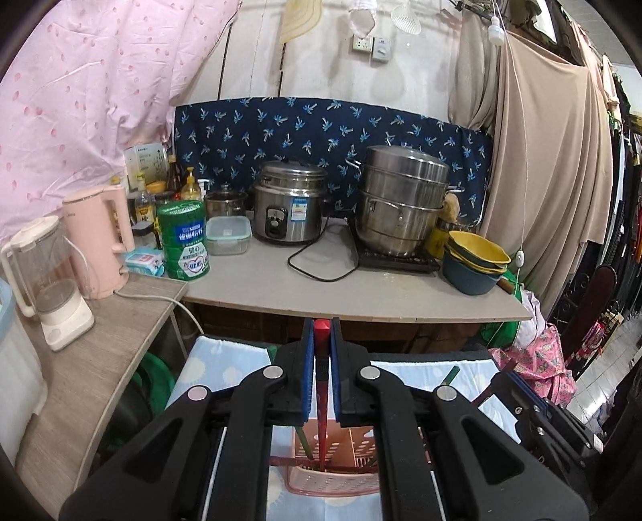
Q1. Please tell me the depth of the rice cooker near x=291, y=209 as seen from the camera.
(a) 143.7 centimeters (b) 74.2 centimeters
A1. b

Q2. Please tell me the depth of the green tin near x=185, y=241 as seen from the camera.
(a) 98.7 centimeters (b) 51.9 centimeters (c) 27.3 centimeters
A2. b

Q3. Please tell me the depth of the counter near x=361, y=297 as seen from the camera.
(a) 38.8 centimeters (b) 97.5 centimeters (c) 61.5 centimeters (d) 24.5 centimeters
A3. c

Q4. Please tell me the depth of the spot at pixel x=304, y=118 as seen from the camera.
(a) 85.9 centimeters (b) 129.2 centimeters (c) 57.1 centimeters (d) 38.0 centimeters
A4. a

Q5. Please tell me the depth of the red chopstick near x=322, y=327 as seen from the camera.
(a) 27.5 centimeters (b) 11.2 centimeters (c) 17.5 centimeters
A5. b

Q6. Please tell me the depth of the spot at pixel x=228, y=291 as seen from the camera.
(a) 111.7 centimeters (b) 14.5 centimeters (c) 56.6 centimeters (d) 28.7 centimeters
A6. c

